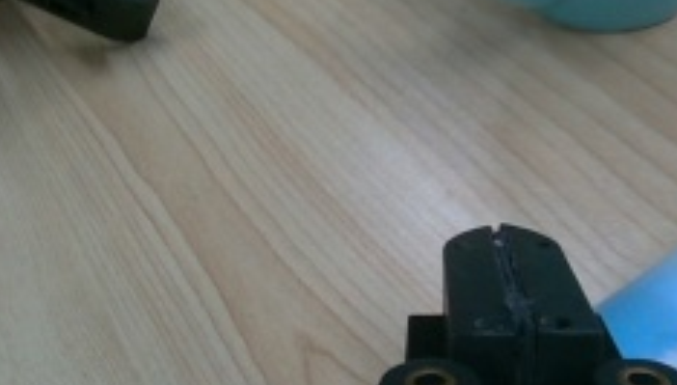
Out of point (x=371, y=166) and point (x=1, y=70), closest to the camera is point (x=371, y=166).
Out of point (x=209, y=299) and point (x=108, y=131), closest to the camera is point (x=209, y=299).
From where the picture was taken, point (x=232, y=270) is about 18.3 cm away.
